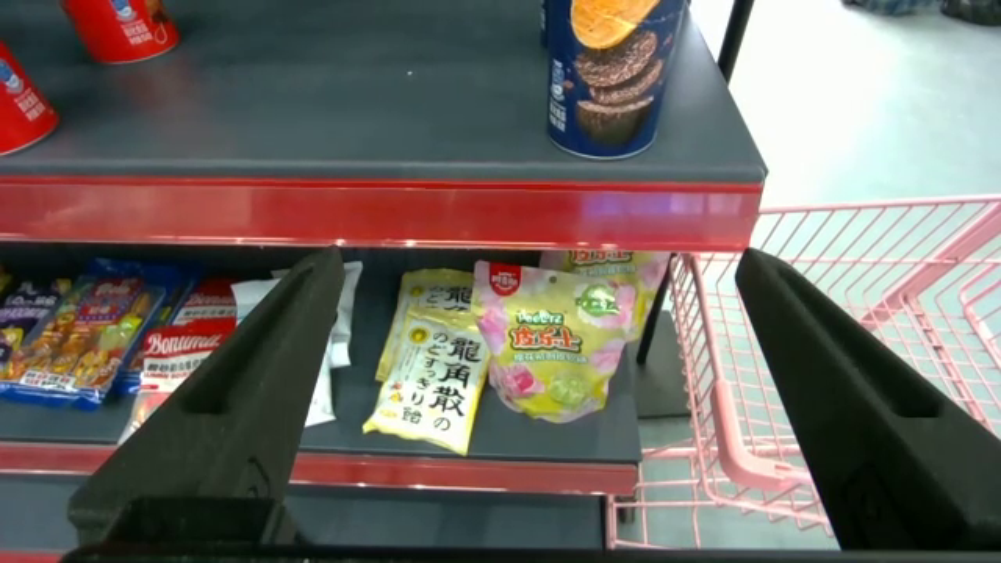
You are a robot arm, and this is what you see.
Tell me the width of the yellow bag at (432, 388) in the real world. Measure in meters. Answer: 0.115
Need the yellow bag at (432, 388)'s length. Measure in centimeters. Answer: 17.6
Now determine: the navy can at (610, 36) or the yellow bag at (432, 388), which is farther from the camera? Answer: yellow bag
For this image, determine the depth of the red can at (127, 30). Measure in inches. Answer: 15.5
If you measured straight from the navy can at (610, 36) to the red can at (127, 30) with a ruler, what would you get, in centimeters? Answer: 37.4
